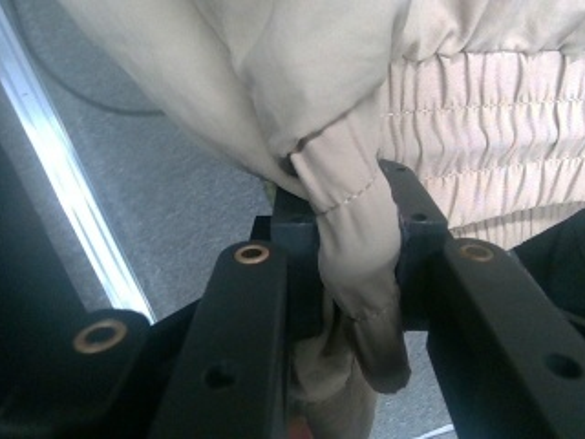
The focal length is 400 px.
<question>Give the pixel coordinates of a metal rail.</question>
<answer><52, 172></answer>
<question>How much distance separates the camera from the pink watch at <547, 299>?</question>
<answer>There isn't a pink watch in this view.</answer>
